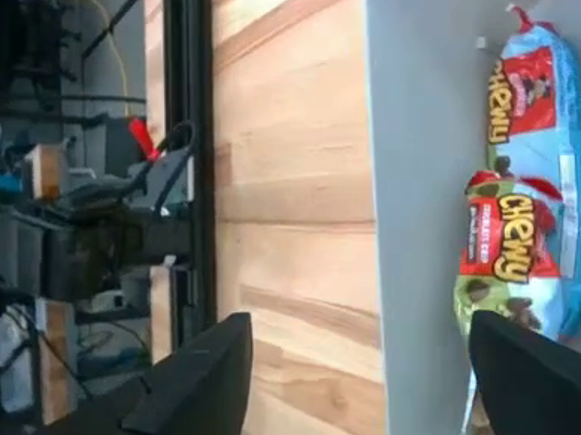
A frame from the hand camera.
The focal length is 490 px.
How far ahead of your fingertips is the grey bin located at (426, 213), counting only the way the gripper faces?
Approx. 7.7 centimeters.

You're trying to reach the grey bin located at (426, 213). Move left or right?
Right.

